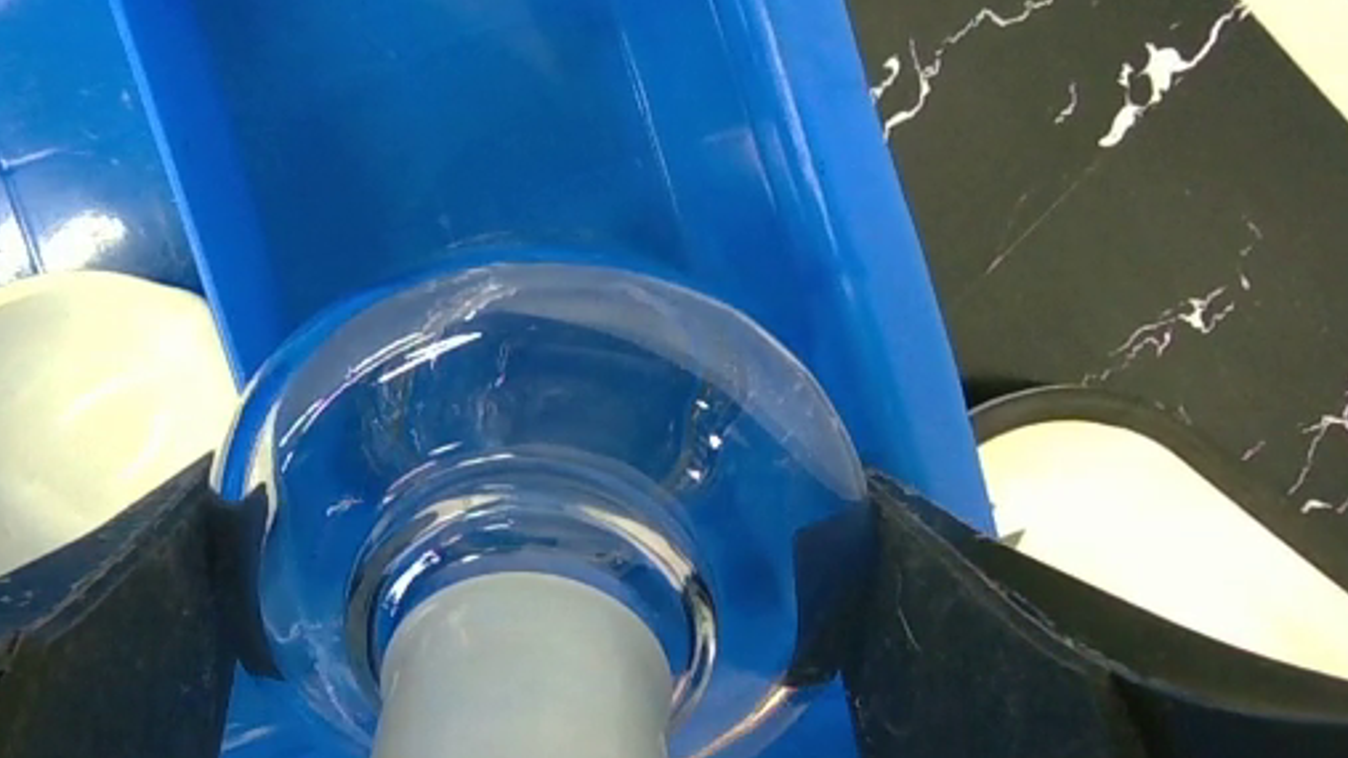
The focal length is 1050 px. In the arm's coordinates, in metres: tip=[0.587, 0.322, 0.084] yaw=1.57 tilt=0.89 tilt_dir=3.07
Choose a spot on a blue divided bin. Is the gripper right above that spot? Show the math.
Blue divided bin: at (267, 3)
Spot straight below the gripper: (540, 476)
Offset right in the image ≈ -0.049 m
Offset up in the image ≈ 0.087 m
Image right, in the arm's axes = (cos(yaw), sin(yaw)) = (cos(1.57), sin(1.57)) = (0.001, 1.000)
Image up, in the arm's axes = (-sin(yaw), cos(yaw)) = (-1.000, 0.001)
Move = offset right × image right + offset up × image up = -0.049 × (0.001, 1.000) + 0.087 × (-1.000, 0.001) = (-0.087, -0.049) m
New position = tip + move = (0.587, 0.322) + (-0.087, -0.049) = (0.500, 0.273) m
Distance to move = √((-0.087)² + (-0.049)²) = 0.100 m
Lined up (within 0.02 m)? 0.100 ≥ 0.02, so no
